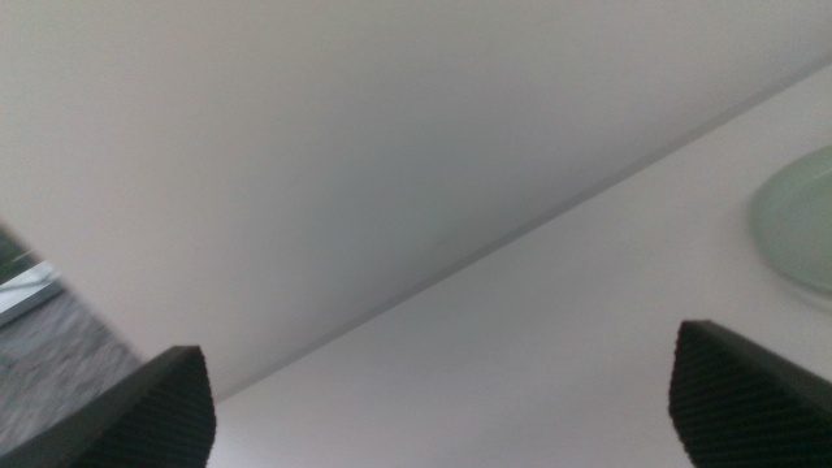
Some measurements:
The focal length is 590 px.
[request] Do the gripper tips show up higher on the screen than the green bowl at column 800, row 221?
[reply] No.
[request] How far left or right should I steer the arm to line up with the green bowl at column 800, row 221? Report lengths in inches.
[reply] Around 11.3 in to the right.
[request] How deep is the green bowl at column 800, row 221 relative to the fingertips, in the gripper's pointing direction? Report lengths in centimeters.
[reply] 31.5 cm ahead.
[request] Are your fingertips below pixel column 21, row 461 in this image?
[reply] No.
